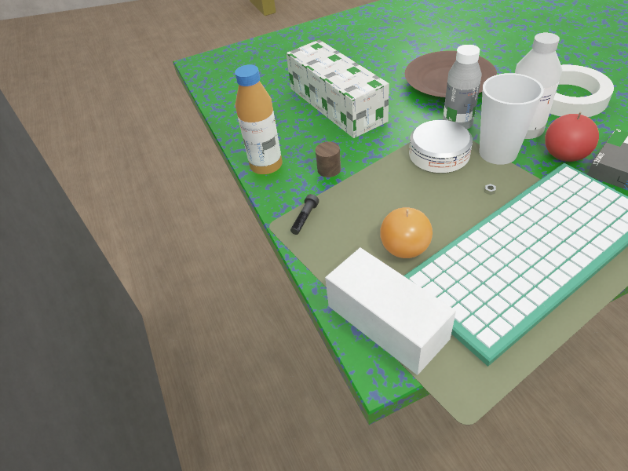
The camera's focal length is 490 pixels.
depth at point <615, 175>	631 mm.
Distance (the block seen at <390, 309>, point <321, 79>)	424 mm.
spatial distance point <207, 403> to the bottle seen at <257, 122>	840 mm.
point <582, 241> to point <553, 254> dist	41 mm.
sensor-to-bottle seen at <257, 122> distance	655 mm.
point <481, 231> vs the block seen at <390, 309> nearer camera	The block seen at <390, 309>.
